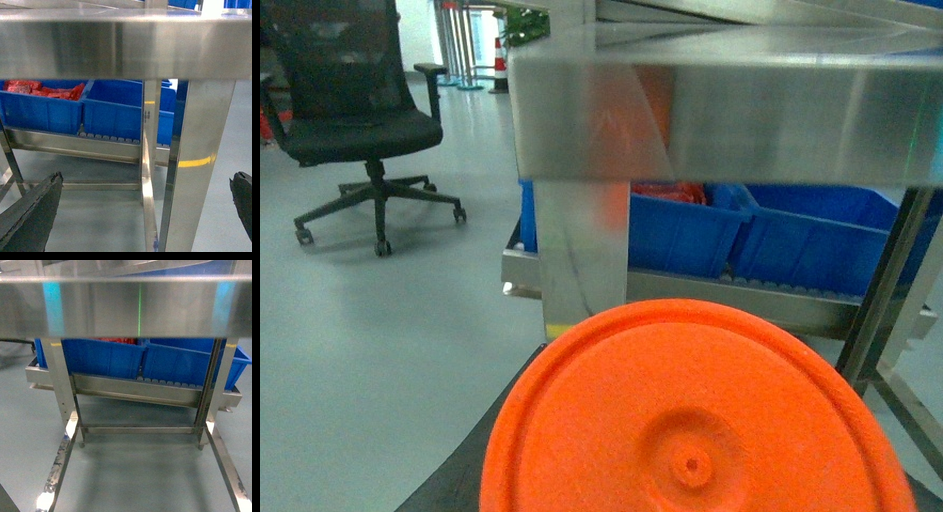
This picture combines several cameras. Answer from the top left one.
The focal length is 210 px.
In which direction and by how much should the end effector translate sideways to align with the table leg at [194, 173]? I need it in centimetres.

5.6 to the right

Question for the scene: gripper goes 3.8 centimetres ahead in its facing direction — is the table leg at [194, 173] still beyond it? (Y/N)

Y.

